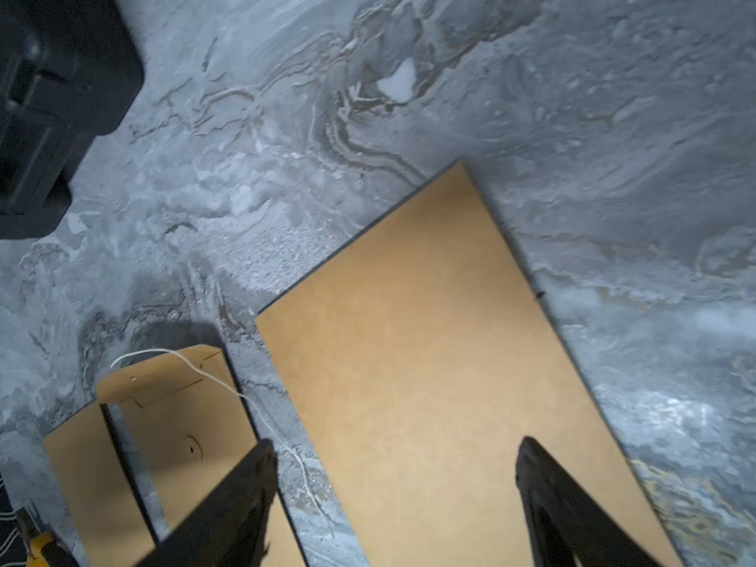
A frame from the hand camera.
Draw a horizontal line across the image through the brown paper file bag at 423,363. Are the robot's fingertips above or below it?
The robot's fingertips appear below the brown paper file bag at 423,363 in the image.
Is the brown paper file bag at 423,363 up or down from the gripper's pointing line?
In the gripper's frame, the vertical direction toward the brown paper file bag at 423,363 is down.
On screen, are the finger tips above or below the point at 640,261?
The finger tips appear below the point at 640,261 in the picture.
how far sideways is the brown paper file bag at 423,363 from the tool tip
1.3 centimeters right to line up with the brown paper file bag at 423,363.
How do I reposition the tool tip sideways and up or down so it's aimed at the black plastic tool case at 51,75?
23.4 centimeters left and 10.6 centimeters up to line up with the black plastic tool case.
